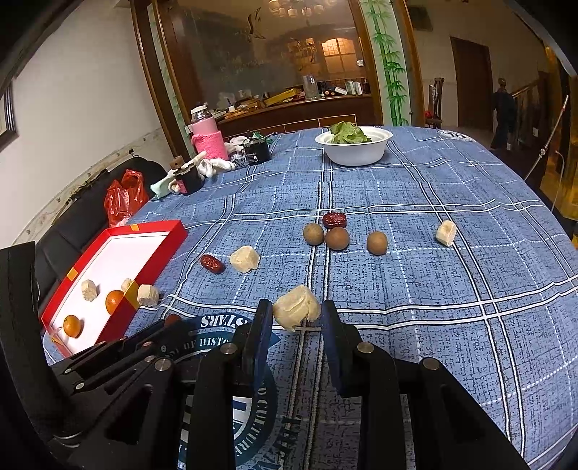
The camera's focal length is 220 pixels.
> Point (171, 154) or point (466, 154): which one is nearer the camera?
A) point (171, 154)
B) point (466, 154)
B
> Along the viewing direction, how far away is point (395, 301)?
A) 7.9 cm
B) 16.3 cm
C) 69.0 cm
D) 33.5 cm
B
> What's the depth to point (448, 122)?
A) 307.0 cm
B) 1867.9 cm
C) 560.5 cm
D) 1023.2 cm
A
> Judging from the image, how far is point (395, 301) from point (404, 172)?
A) 26.2 cm
B) 85.0 cm
C) 47.2 cm
D) 14.6 cm
A
